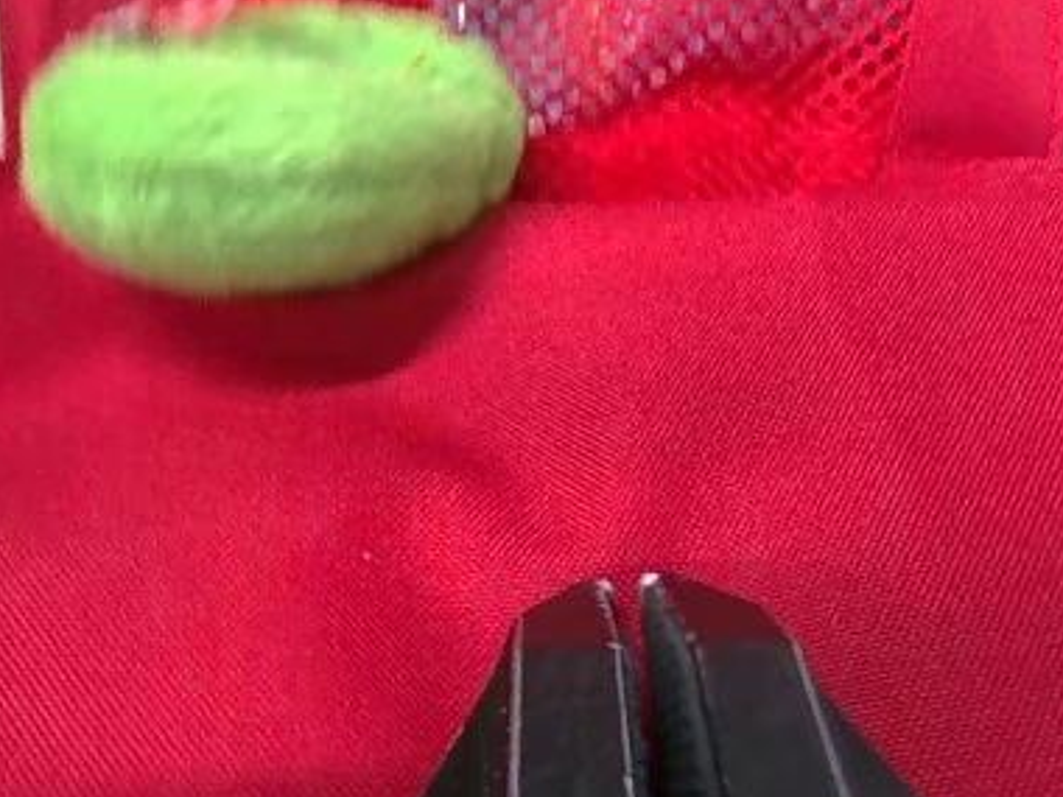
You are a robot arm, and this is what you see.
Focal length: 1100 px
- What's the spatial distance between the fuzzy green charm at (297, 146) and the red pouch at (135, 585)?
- ~4.7 centimeters.
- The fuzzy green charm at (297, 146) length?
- ~5.5 centimeters.
